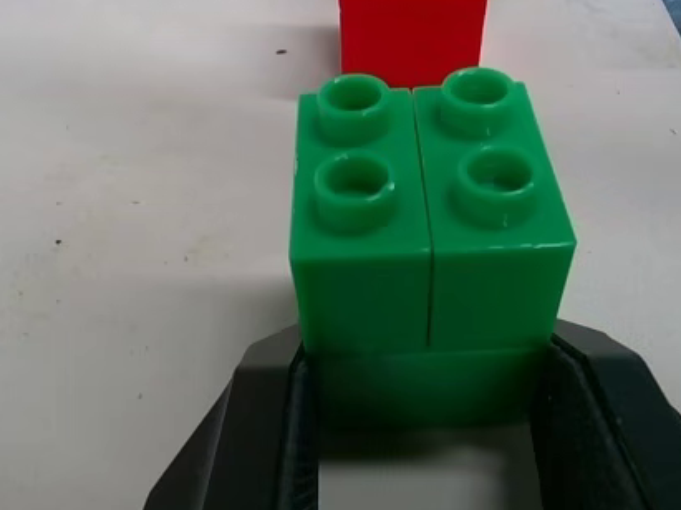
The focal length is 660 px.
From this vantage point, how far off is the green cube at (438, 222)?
Roughly 8.0 centimetres.
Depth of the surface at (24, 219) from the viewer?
About 12.8 centimetres from the camera.
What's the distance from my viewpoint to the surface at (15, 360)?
10.5 centimetres from the camera.
